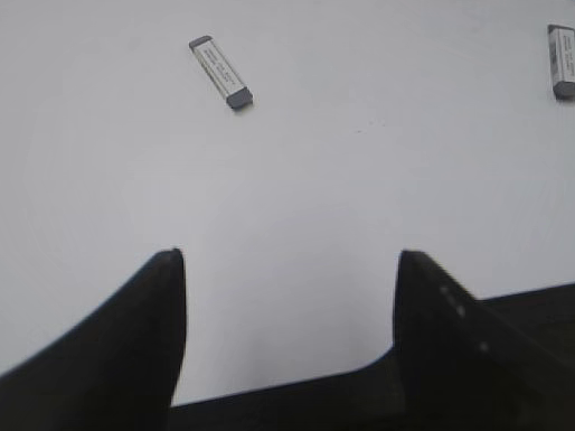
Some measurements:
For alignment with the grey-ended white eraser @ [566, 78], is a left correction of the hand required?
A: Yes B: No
B
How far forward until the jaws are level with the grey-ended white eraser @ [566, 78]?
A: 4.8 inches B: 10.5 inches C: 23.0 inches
B
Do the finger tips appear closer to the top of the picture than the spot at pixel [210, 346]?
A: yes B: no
A
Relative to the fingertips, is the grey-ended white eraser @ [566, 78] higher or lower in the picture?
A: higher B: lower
A
